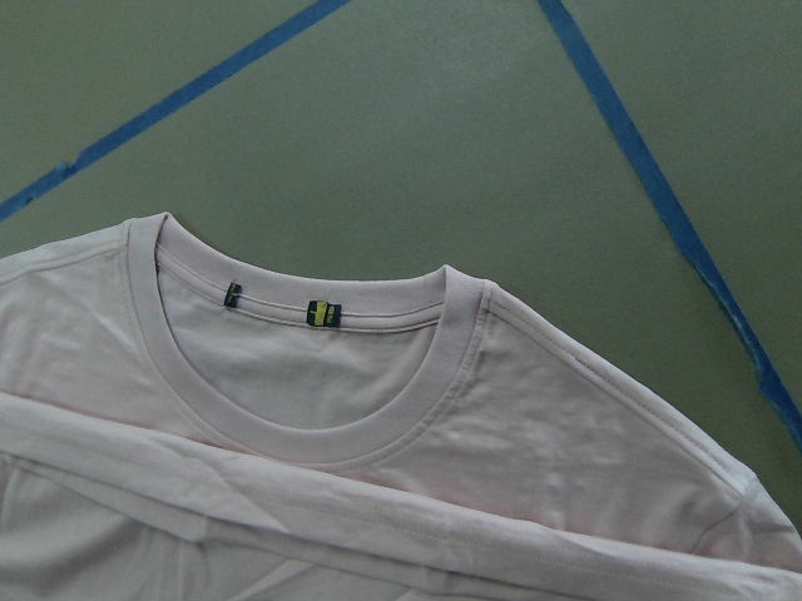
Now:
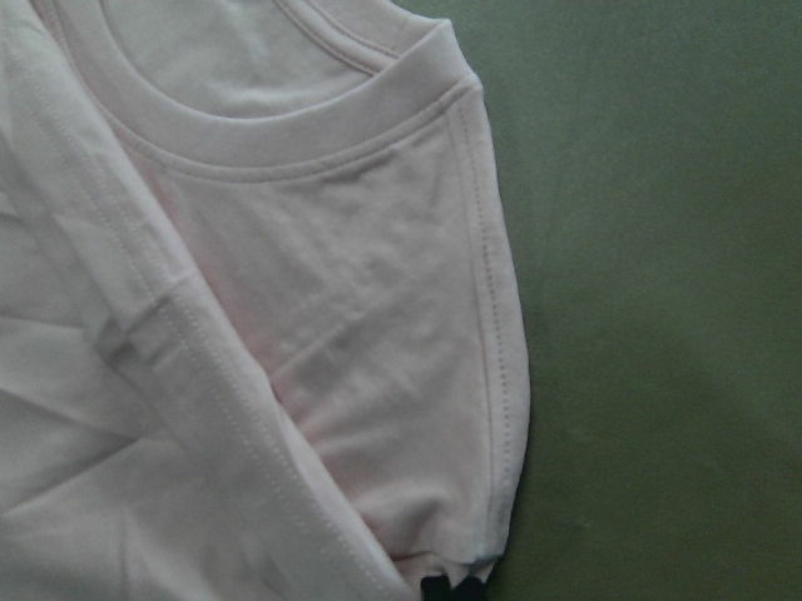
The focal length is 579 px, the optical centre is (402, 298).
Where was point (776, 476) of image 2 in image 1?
out of view
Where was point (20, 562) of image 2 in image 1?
out of view
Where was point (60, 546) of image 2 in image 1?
out of view
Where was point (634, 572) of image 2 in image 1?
out of view
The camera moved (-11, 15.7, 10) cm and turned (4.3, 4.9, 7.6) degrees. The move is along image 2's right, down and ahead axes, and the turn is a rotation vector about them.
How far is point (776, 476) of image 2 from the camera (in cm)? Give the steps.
Same point in image 1: out of view, so can't triangulate
Depth ≈ 15.0 cm
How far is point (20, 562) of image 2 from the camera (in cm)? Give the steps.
Same point in image 1: out of view, so can't triangulate
Depth ≈ 17.5 cm
